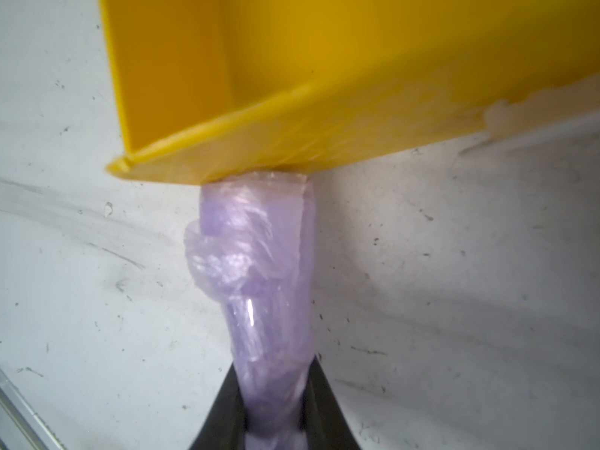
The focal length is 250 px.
In camera coordinates, the spot at pixel (543,357) has a depth of 0.093 meters.
Looking through the camera, the spot at pixel (318,407) is about 0.068 meters away.
In camera coordinates, the spot at pixel (501,178) has a depth of 0.093 meters.
Looking through the camera, the spot at pixel (470,317) is about 0.096 meters away.
The spot at pixel (504,323) is at a depth of 0.095 meters.
Measured from the camera, the spot at pixel (345,258) is 0.103 meters away.
Measured point to point, the spot at pixel (345,258) and the spot at pixel (521,242) are 0.058 meters apart.
